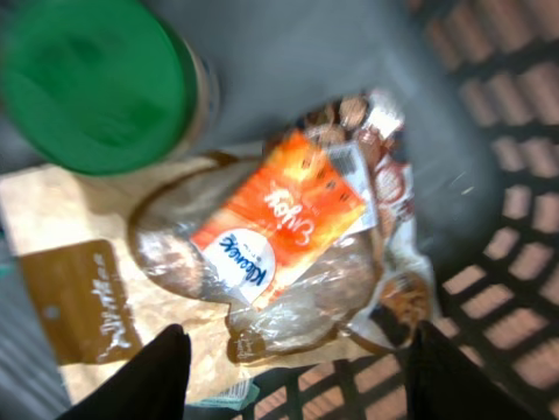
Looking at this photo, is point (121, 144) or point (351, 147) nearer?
point (121, 144)

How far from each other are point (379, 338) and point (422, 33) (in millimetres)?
170

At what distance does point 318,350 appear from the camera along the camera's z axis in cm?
21.8

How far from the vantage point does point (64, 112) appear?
0.136 m

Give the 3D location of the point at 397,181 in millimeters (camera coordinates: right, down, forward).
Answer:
(66, -16, 210)

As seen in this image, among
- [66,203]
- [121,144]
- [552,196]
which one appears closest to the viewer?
[121,144]

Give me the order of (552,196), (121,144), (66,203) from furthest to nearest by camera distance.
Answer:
(66,203)
(552,196)
(121,144)

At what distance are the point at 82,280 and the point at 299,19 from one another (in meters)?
0.187

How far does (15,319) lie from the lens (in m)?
0.254

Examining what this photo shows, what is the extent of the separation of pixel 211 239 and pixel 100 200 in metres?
0.067

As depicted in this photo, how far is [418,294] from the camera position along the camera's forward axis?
0.212 meters

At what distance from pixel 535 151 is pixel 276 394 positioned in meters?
0.206

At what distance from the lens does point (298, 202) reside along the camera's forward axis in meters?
0.187

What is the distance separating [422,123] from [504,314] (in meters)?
0.113

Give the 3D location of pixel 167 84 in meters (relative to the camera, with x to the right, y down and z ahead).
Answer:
(-0.039, -0.044, 0.134)

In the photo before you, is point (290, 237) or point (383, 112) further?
point (383, 112)

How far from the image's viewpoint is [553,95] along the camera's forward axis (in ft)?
0.482

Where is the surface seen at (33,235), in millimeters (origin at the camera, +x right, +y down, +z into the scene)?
(-136, 14, 209)

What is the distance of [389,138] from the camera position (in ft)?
0.700

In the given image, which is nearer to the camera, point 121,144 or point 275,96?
point 121,144

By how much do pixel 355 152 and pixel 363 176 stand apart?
0.014 m

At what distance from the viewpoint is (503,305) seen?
19.0cm

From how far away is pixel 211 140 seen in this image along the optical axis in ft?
0.736
